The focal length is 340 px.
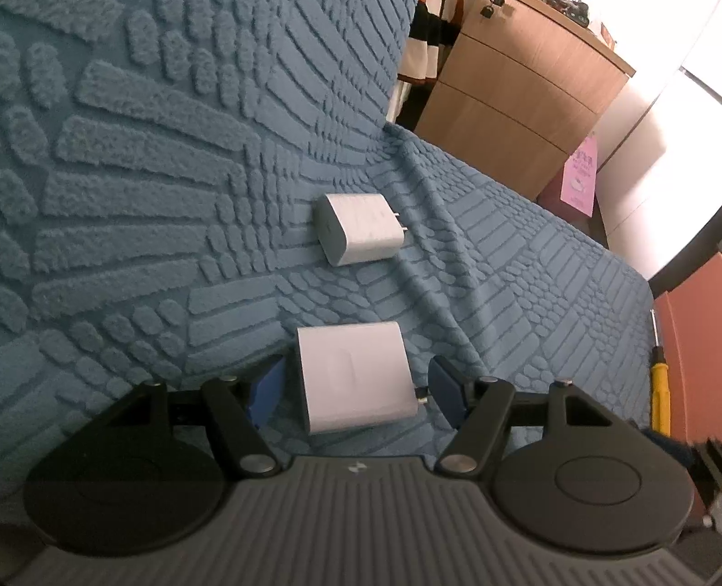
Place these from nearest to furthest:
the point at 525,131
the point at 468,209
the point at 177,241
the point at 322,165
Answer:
the point at 177,241, the point at 322,165, the point at 468,209, the point at 525,131

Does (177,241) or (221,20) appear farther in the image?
(177,241)

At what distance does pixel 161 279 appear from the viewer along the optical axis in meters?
0.09

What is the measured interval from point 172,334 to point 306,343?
66mm

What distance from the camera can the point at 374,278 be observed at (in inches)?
8.38

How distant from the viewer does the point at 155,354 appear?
0.09m

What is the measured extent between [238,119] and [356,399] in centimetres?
12.2

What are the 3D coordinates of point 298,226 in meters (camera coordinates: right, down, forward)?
(-0.034, -0.036, 0.180)

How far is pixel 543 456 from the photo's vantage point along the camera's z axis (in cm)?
5.8

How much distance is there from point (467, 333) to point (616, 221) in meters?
1.10

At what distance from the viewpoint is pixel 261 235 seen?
0.14 m

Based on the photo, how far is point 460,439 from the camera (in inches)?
2.75

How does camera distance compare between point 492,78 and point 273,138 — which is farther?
point 492,78

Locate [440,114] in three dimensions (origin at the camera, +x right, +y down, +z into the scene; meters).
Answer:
(0.209, -0.461, 0.782)

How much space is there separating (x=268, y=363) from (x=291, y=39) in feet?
0.40

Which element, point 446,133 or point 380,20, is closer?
point 380,20

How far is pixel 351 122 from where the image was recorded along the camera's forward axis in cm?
20.2

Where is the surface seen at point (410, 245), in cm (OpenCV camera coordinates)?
(3.4, -3.3, 23.5)

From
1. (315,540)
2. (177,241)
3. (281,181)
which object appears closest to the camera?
(315,540)

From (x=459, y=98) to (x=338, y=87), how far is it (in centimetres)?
72.5

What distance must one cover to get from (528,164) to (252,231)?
0.90 m

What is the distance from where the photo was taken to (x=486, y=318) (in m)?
0.21

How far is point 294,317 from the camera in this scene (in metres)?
0.18
